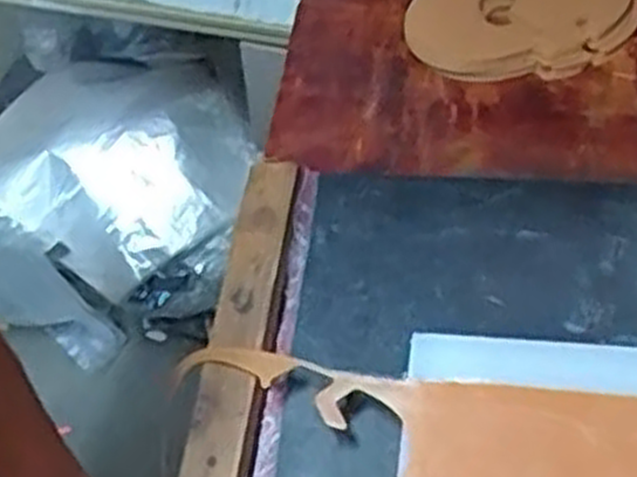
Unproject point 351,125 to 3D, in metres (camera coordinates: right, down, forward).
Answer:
(0.025, -0.082, 0.677)

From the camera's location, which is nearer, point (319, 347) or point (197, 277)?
point (319, 347)

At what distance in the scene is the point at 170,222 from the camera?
1.339 m

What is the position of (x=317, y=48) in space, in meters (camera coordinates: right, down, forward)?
(0.001, -0.147, 0.724)

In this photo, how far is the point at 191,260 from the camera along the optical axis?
1342 millimetres

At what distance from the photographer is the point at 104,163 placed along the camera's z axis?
4.424 ft

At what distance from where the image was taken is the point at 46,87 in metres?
1.465

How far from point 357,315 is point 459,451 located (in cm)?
12.8

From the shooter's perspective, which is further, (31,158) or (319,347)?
(31,158)

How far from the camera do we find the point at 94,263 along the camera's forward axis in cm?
135.7

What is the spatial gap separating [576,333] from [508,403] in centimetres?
7.6

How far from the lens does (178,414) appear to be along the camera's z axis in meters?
1.598

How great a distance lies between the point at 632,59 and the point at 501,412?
32.0cm

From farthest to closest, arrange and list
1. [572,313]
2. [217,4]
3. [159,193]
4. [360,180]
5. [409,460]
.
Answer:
[159,193], [217,4], [360,180], [572,313], [409,460]

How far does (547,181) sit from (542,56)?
0.110 m

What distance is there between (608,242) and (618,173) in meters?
0.059

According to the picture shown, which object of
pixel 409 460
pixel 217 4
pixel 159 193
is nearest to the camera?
pixel 409 460

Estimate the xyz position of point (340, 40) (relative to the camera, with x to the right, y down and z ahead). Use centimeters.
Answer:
(1.8, -15.4, 72.5)

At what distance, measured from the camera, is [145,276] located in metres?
1.342

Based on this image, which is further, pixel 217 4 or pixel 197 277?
pixel 197 277

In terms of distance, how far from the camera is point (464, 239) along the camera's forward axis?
0.605 metres

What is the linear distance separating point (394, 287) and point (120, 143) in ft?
2.740

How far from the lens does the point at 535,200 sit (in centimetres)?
61.7
